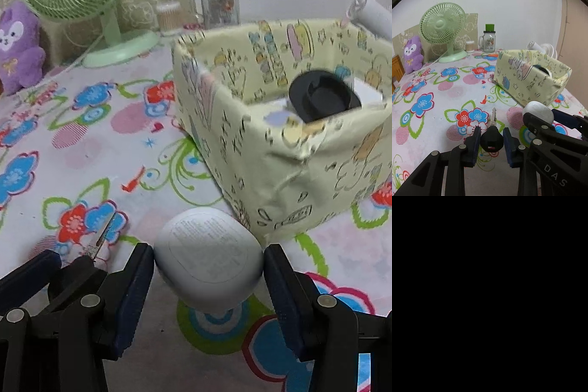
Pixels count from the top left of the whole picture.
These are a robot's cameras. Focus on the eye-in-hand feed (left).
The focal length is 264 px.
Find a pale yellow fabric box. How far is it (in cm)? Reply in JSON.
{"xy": [338, 164], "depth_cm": 11.7}
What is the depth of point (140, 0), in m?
0.501
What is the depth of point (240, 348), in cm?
13.1
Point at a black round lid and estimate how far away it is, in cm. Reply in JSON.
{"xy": [324, 96], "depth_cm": 19.5}
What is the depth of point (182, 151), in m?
0.248
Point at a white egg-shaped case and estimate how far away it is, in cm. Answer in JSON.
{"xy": [209, 262], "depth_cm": 10.9}
